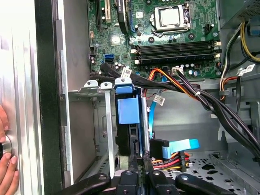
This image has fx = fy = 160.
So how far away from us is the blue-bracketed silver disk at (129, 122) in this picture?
166 mm.
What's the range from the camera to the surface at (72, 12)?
240 mm.
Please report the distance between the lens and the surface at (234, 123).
234 mm.
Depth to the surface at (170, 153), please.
164 mm.
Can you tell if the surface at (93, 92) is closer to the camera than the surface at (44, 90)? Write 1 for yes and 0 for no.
0
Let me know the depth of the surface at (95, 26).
315 mm.
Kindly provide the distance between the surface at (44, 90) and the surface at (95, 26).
210 mm.
